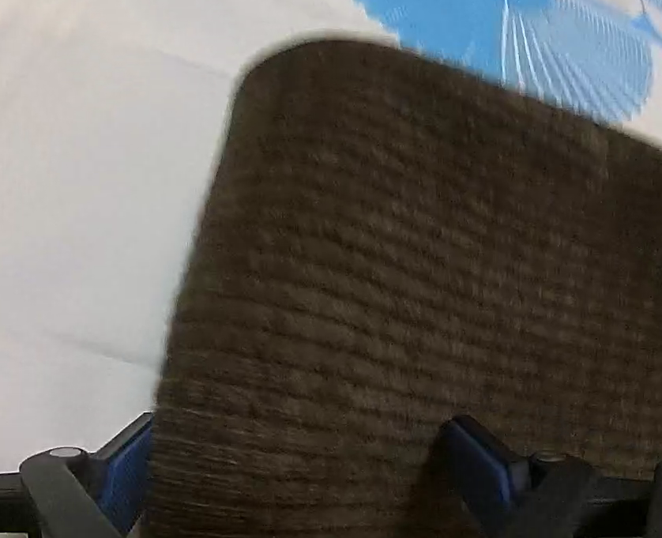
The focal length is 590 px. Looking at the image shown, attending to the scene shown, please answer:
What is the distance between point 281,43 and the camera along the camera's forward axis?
0.308 metres

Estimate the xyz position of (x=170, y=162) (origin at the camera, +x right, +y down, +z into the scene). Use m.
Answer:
(-0.073, -0.049, 0.260)

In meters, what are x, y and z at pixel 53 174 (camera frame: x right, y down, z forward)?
(-0.124, -0.043, 0.241)

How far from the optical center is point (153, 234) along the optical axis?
0.800ft

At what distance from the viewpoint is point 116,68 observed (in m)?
0.273

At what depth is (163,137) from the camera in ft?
0.866

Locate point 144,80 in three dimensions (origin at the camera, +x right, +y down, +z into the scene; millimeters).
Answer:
(-93, -95, 274)

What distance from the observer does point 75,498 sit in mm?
78

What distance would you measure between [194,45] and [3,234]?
14.1 centimetres

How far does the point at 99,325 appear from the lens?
0.222 meters

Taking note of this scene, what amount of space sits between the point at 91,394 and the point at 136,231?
0.073 meters

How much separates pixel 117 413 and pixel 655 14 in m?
0.554

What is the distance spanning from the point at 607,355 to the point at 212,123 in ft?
0.668

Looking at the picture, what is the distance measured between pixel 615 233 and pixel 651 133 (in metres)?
0.266

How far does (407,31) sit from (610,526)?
0.320m

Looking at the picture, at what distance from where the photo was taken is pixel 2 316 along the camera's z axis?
0.211 meters

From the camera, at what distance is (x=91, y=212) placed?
0.239 meters

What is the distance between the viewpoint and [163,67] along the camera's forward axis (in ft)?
0.918
